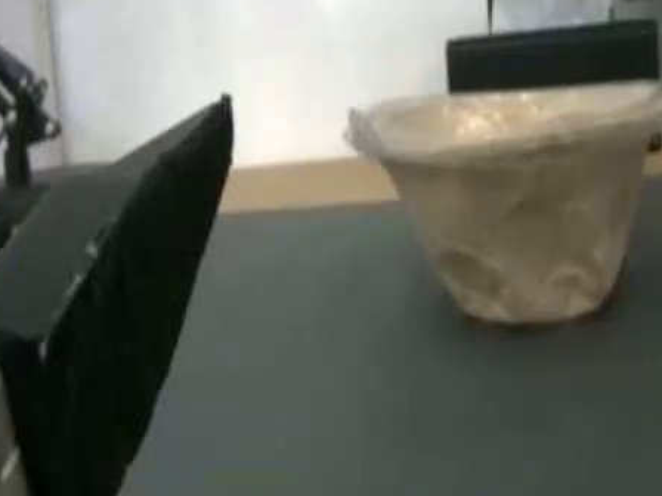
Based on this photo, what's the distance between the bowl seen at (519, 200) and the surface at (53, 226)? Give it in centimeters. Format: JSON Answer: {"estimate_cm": 18.1}
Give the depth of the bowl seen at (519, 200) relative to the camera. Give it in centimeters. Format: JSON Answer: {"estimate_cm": 24.6}
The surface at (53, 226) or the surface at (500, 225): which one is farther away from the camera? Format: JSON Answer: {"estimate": "surface at (500, 225)"}
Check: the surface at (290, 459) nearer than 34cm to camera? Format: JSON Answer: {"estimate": true}
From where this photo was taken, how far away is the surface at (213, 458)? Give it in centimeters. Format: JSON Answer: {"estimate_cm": 25.4}
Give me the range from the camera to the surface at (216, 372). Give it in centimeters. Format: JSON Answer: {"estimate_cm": 31.8}
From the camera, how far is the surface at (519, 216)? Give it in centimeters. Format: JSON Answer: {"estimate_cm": 25.2}
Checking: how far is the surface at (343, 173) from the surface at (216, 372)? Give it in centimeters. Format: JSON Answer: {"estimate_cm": 44.7}
